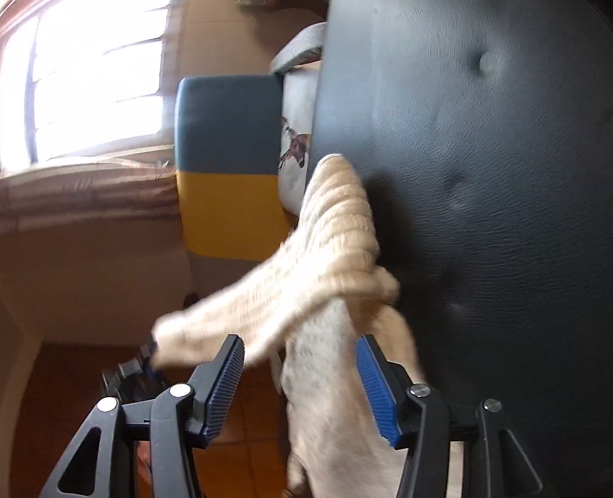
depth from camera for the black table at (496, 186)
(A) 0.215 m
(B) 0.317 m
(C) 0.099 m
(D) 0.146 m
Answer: C
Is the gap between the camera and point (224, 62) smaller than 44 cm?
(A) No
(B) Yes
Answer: A
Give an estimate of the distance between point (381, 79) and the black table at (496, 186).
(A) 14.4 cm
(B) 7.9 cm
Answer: A
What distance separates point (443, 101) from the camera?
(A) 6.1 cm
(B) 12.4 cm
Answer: B
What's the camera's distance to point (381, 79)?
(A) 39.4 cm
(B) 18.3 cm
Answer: B
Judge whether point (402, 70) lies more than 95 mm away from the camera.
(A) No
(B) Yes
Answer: B
